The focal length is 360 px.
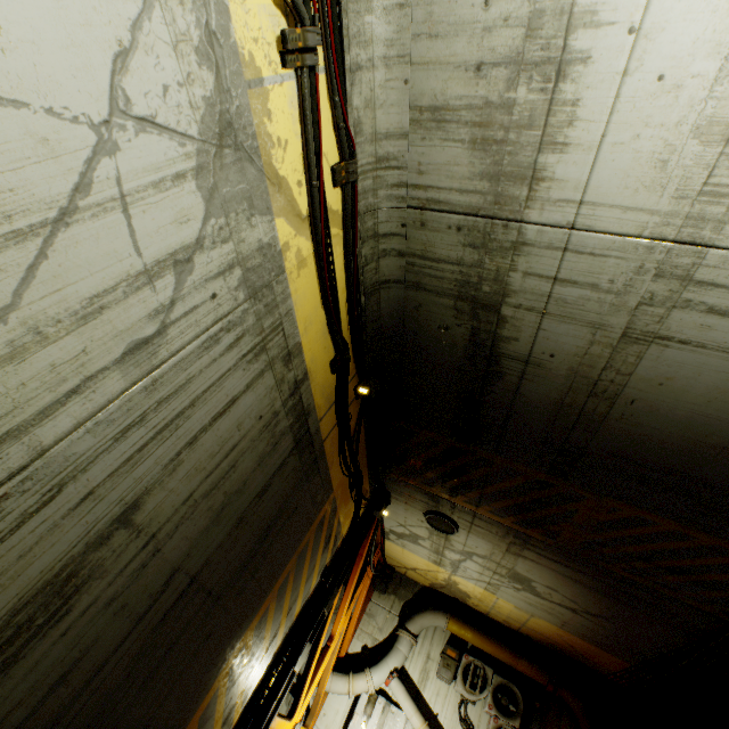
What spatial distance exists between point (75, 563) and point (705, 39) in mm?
5372

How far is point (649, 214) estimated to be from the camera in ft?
10.6

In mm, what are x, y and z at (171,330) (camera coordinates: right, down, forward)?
(-1264, -220, 2387)

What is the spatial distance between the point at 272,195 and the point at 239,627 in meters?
4.79

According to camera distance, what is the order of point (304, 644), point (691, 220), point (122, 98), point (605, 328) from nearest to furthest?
1. point (122, 98)
2. point (691, 220)
3. point (605, 328)
4. point (304, 644)

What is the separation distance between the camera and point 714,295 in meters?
3.37

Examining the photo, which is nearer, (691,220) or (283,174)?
(283,174)

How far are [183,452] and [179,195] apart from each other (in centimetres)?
181

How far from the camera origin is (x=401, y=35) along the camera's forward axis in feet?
10.6

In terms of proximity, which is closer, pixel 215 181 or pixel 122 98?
pixel 122 98

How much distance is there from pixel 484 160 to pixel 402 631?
11.9 meters

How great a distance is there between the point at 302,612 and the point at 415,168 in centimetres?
683

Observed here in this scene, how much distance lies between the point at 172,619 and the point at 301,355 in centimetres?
264

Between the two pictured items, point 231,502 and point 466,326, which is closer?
point 231,502

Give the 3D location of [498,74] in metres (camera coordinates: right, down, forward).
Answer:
(1.14, -2.47, 3.11)

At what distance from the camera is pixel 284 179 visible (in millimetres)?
2908

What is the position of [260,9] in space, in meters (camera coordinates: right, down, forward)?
(-0.66, -2.24, 2.30)

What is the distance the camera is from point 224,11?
82.7 inches

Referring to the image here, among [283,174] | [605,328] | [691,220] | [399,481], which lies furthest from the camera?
[399,481]

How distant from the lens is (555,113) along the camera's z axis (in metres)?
3.09

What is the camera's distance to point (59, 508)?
2.07 metres

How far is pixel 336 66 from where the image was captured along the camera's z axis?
293cm

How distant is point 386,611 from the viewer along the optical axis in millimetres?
11508
